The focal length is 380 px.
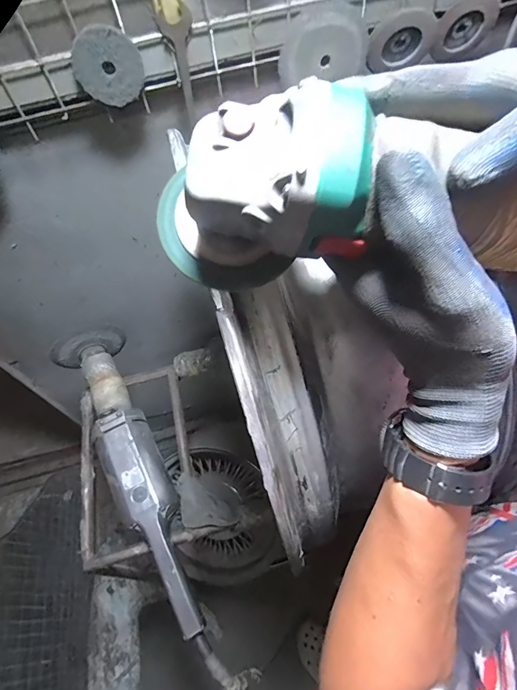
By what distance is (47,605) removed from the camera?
1.167 meters

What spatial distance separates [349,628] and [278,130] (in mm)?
301

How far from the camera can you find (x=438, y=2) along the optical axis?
53.5cm

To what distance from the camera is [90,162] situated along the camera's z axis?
634 millimetres

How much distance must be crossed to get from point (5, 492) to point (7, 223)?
44.51 inches

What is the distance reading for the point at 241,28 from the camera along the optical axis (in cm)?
51.0

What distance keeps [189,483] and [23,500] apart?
110.8 centimetres

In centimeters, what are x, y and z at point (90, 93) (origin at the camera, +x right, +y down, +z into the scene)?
(-22.4, -33.6, 50.4)

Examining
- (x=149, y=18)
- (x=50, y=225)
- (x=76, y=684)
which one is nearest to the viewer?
(x=149, y=18)

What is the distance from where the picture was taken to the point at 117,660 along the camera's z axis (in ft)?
3.556

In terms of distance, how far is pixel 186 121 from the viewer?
596 millimetres

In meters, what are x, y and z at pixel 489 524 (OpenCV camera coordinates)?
(0.220, 0.171, 0.360)

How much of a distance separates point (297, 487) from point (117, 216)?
24.53 inches

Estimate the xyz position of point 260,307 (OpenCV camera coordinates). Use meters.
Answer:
(0.002, -0.027, 0.279)

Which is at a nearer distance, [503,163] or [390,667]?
[503,163]

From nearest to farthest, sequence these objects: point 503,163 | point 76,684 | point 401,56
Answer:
point 503,163
point 401,56
point 76,684

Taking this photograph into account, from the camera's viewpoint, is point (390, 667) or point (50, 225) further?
point (50, 225)

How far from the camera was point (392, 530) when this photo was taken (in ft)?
0.760

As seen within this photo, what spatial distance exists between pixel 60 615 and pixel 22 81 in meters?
1.376

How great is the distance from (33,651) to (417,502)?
142.4 centimetres

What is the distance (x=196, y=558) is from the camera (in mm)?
1002

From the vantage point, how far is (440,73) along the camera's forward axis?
0.181 m
